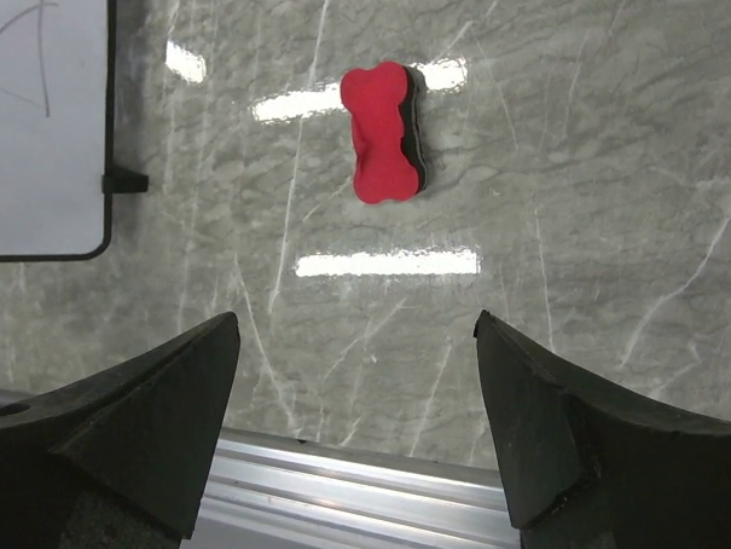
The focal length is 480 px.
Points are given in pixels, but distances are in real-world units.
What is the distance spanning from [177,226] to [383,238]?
0.168 meters

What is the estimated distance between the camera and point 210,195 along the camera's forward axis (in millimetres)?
337

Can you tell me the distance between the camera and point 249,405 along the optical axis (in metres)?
0.382

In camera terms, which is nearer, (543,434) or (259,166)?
(543,434)

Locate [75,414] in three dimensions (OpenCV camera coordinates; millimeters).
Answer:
(-45, 22, 75)

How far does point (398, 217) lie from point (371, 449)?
0.171 meters

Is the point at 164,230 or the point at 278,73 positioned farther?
the point at 164,230

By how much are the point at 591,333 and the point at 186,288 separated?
0.289 m

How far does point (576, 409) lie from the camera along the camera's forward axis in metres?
0.079

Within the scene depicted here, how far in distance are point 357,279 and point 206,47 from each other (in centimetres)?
18.0

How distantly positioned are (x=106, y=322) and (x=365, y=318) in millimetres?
259

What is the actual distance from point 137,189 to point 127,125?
4.7 cm

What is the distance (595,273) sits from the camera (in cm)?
24.7

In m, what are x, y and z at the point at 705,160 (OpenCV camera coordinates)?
(0.156, -0.053, 0.213)

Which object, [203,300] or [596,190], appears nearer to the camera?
[596,190]

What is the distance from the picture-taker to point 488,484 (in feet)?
1.016

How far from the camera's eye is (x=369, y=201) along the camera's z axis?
0.268 metres

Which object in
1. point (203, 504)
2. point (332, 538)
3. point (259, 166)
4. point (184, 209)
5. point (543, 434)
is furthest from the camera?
point (203, 504)

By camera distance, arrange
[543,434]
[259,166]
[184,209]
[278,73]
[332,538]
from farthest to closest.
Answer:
[332,538]
[184,209]
[259,166]
[278,73]
[543,434]

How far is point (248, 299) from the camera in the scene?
0.350m

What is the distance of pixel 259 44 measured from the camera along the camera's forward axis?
0.288 metres

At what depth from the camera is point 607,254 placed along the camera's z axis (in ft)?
0.793

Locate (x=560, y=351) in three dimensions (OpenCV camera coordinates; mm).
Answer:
(110, 43, 266)
